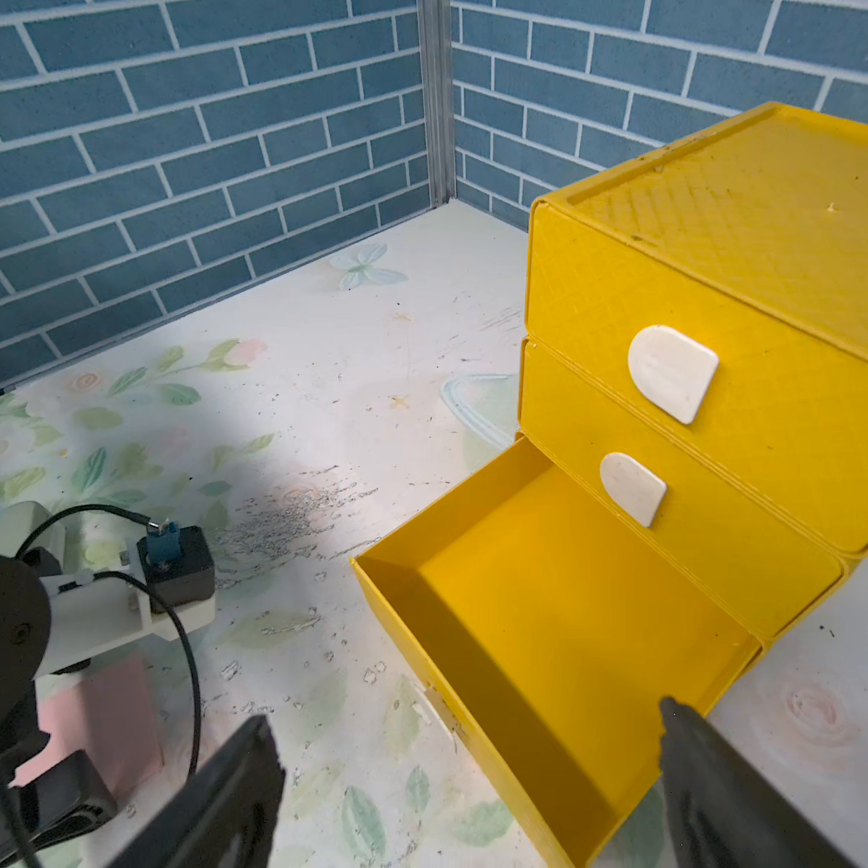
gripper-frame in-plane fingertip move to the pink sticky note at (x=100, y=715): 225 millimetres left / 185 millimetres down
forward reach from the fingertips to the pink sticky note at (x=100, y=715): 138 millimetres
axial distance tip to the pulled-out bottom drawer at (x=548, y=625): 182 millimetres
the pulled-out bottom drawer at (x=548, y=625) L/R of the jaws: Right
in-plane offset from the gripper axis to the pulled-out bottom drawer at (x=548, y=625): 59 millimetres right / 156 millimetres down
